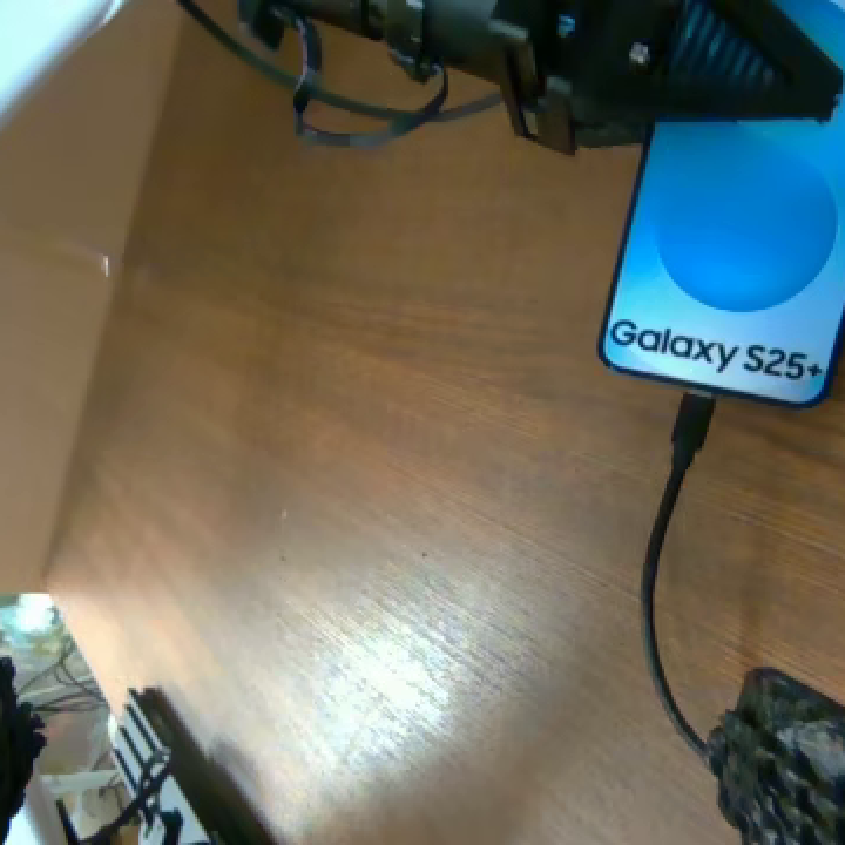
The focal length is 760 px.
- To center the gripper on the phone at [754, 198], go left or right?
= right
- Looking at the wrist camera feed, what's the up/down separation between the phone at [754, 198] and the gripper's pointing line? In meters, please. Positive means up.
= 0.032
